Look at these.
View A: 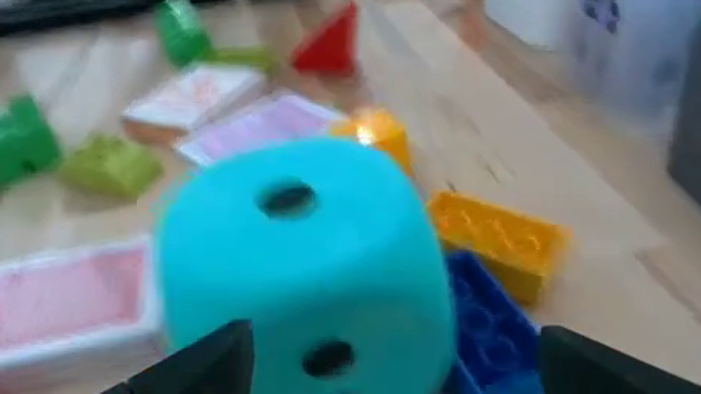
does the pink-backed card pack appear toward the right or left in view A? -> Left
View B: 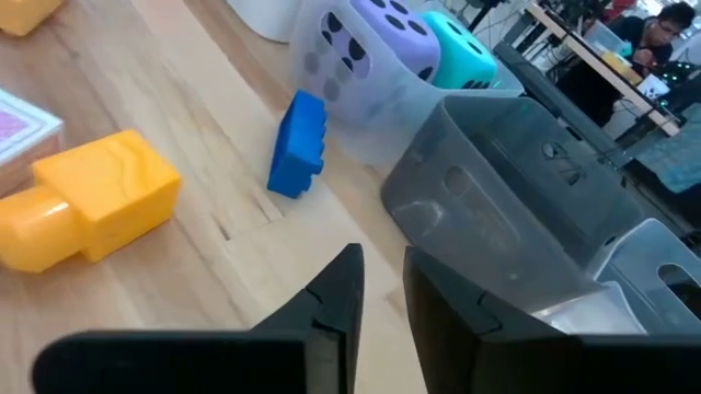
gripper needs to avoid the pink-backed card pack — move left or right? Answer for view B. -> Right
